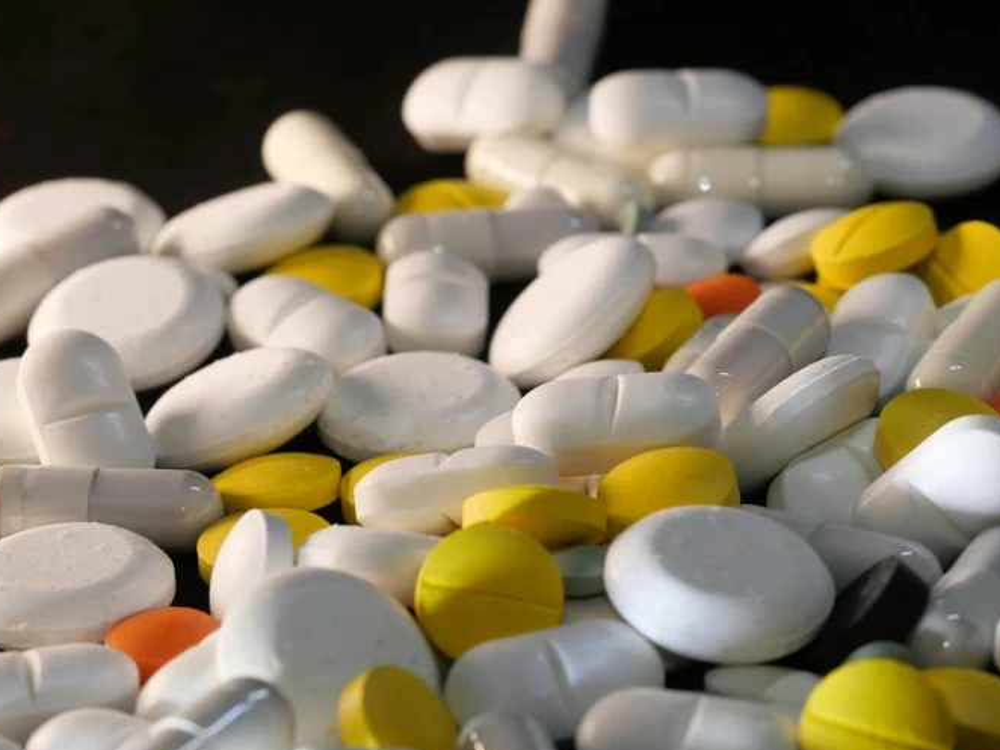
Prompt: How far off is the orange oval pill located at (x=159, y=636) from the white oblong tablet located at (x=718, y=584), in m? A rough figure will do.
Response: 0.03 m

Prompt: What depth does the camera see the yellow pill located at (x=876, y=737) at, in m? A rough figure will do.
Response: 0.11 m

Prompt: Give me the depth of the white oblong tablet located at (x=718, y=584). Report lengths in m. A rough figure will do.
Response: 0.12 m

